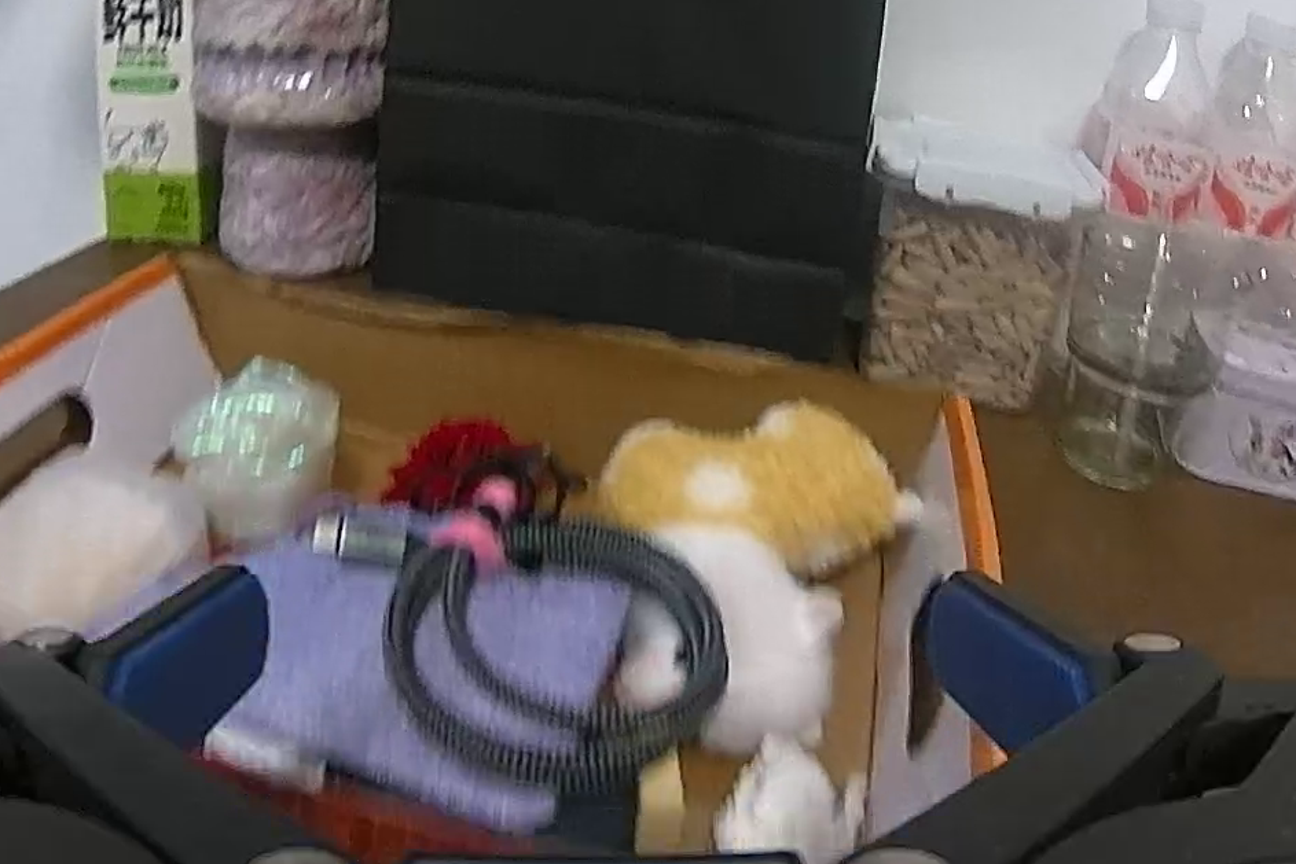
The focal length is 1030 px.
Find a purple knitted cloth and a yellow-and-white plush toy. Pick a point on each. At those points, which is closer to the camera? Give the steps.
Purple knitted cloth: at (322, 698), depth ≈ 23.7 cm
Yellow-and-white plush toy: at (803, 481), depth ≈ 32.7 cm
Compare the depths: 23.7 < 32.7
Closer to the camera: purple knitted cloth
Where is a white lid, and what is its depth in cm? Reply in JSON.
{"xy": [1168, 10], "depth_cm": 46.3}
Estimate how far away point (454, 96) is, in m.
0.52
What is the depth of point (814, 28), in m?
0.45
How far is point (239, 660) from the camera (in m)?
0.12
